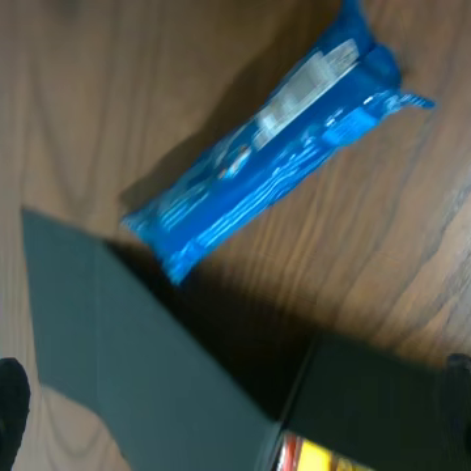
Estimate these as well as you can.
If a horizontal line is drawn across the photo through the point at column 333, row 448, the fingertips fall above it.
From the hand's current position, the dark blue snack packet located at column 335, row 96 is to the right.
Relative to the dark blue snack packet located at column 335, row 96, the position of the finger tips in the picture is lower.
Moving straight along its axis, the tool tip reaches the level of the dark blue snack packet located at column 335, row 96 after 10.2 centimetres.
